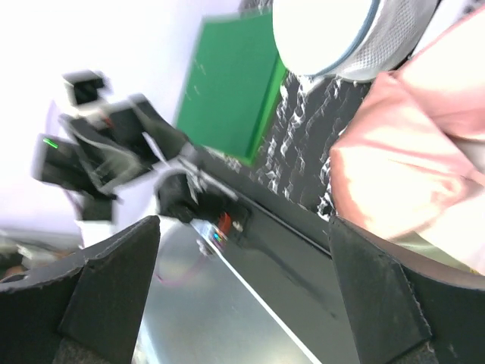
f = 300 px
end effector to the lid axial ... 27.8 cm.
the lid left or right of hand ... Right.
